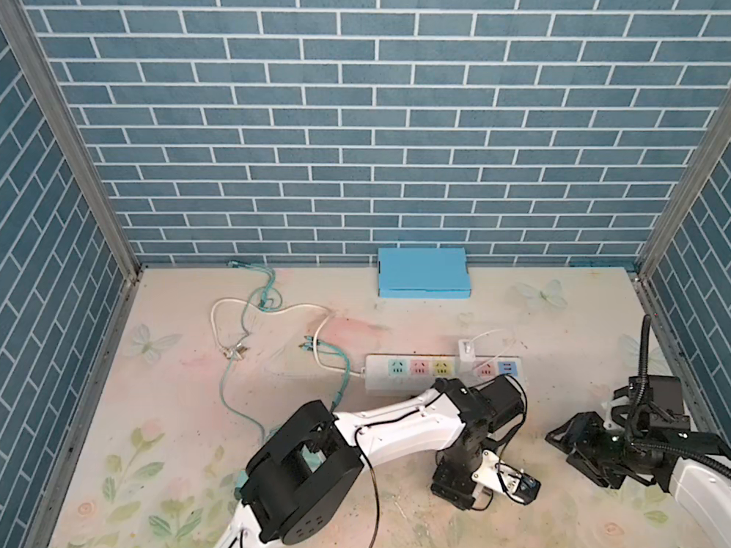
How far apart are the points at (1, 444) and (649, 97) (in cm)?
122.8
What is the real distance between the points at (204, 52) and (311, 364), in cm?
58.7
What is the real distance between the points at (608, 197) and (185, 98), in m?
0.86
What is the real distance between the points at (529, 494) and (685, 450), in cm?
25.0
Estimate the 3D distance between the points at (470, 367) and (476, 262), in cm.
33.1
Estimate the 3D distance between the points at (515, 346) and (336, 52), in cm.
64.8
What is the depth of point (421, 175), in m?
1.09
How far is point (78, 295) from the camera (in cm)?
107.0
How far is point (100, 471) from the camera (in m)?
0.92
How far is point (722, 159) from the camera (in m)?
1.02
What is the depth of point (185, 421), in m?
0.99
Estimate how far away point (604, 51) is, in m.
0.91
